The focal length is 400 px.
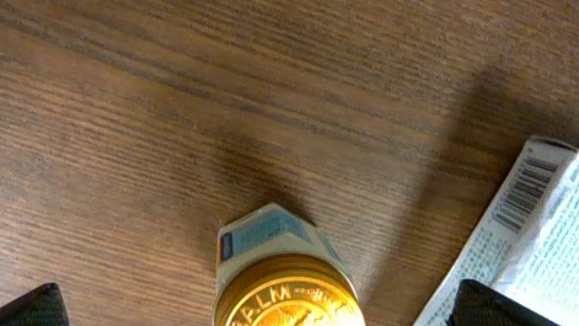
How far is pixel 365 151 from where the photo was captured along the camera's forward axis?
149 mm

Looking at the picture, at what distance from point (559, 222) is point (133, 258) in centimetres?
14.3

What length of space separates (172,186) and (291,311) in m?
0.065

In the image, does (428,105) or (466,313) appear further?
(428,105)

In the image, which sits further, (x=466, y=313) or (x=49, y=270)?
(x=49, y=270)

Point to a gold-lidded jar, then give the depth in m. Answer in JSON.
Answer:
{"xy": [290, 321], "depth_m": 0.098}

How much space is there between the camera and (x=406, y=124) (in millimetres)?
149

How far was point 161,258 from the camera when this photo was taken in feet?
0.472

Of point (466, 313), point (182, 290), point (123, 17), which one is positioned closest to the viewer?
point (466, 313)

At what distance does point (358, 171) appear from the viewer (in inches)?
5.90

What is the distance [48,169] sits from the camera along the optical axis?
0.131m

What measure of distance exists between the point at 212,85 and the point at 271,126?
0.081 ft

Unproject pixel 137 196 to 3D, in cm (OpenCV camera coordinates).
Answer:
(-5.4, 1.2, 13.8)

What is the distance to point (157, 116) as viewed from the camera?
0.134m

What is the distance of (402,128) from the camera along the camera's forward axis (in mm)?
149

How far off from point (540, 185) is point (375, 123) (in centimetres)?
5.6

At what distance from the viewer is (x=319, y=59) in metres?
0.139

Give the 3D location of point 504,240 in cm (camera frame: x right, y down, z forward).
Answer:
(7.3, 2.6, 14.0)

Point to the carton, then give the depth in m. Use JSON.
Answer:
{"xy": [539, 272], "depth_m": 0.132}
